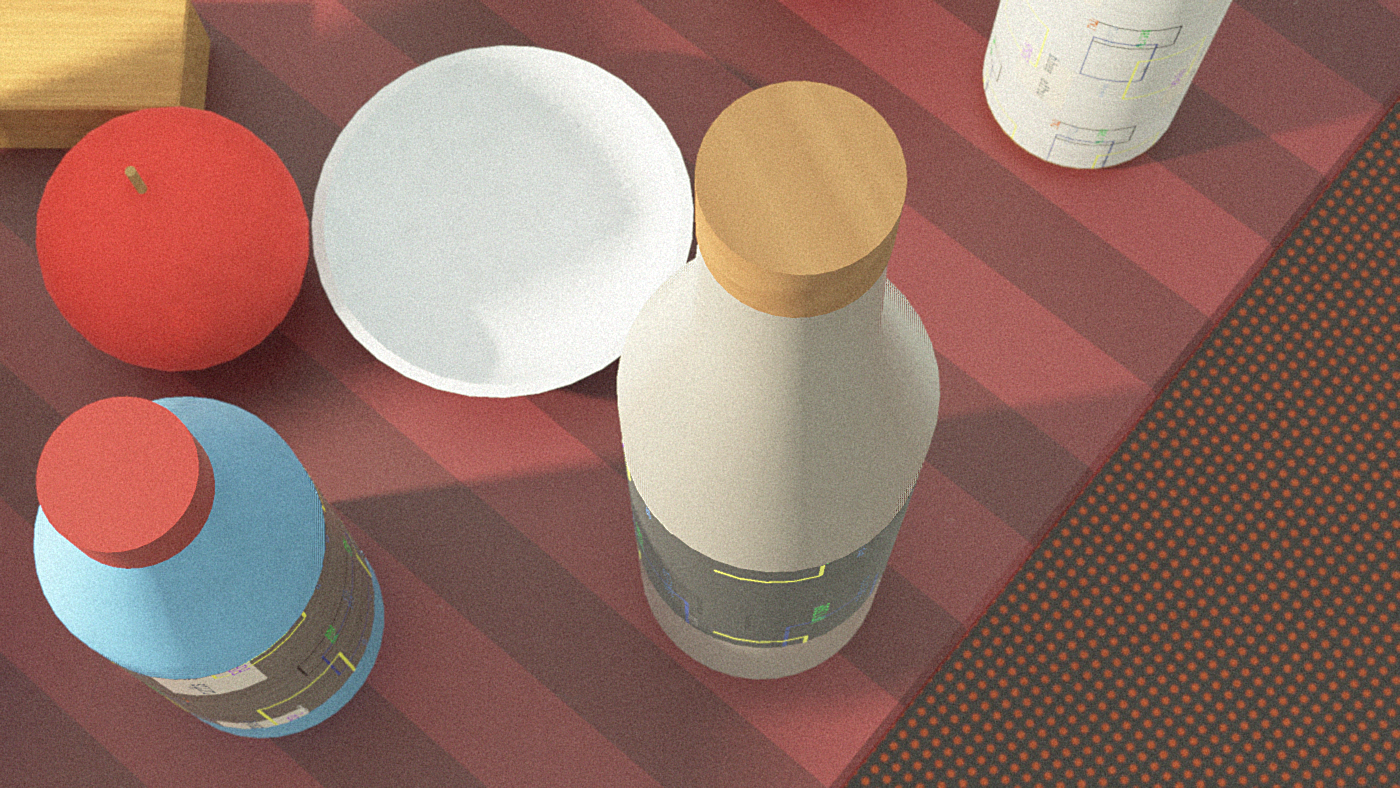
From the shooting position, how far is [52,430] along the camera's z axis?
1.678ft

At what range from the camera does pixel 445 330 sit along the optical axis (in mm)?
514

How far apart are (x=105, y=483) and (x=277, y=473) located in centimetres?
4.3

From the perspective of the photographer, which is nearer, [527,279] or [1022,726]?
[527,279]

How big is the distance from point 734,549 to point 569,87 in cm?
19.0

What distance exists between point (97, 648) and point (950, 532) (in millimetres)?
212

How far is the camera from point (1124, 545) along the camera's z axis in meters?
1.16

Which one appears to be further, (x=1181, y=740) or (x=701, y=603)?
(x=1181, y=740)

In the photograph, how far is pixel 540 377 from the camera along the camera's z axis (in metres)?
0.49

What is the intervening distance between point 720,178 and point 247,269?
0.22 meters

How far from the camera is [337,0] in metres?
0.55

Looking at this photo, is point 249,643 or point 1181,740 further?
point 1181,740

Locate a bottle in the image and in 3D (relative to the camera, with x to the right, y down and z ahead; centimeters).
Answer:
(778, 389), at (1.3, -0.1, 32.2)

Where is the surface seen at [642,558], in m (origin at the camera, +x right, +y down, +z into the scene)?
(-0.013, 0.037, 0.452)

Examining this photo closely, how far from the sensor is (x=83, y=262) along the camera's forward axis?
467 mm

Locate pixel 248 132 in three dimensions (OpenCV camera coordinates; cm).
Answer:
(-11.2, -6.5, 49.1)

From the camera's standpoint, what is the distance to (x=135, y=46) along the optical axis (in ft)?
1.70

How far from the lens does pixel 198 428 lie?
0.39 meters
